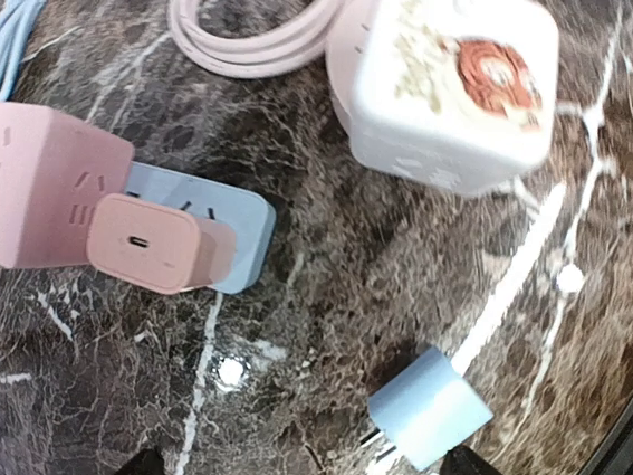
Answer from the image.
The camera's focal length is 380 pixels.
Should a gripper that must stay clear of the pale cube-shaped plug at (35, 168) avoid moving left from the pale white plug block at (451, 108), as seen by the camera?
Yes.
Would a right-to-left scan of this photo reach the pale white plug block at (451, 108) before the pale cube-shaped plug?
Yes.
